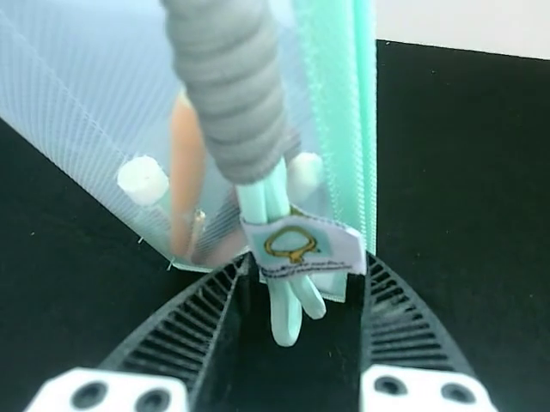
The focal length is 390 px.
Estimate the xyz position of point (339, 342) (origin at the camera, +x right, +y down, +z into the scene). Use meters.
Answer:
(0.029, 0.072, 0.204)

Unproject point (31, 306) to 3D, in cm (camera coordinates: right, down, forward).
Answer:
(-15.9, 6.4, 24.5)

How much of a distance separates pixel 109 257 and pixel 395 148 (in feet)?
0.707

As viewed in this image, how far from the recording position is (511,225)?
23.3 centimetres

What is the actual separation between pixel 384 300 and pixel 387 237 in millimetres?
141

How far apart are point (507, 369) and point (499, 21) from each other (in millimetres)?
253

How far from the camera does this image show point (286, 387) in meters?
0.194

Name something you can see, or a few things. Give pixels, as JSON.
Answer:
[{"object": "pale green pull cord", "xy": [283, 318]}]

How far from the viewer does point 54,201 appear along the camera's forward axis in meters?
0.300

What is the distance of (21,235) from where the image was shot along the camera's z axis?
283mm

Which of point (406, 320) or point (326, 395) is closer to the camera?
point (406, 320)

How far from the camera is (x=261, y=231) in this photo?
3.43 inches

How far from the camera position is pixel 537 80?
1.020ft

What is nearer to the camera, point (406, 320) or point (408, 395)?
point (408, 395)

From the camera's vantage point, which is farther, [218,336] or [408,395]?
[218,336]

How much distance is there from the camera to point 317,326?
0.210 m

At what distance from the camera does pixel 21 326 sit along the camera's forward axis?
0.776ft

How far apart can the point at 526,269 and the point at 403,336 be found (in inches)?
6.43
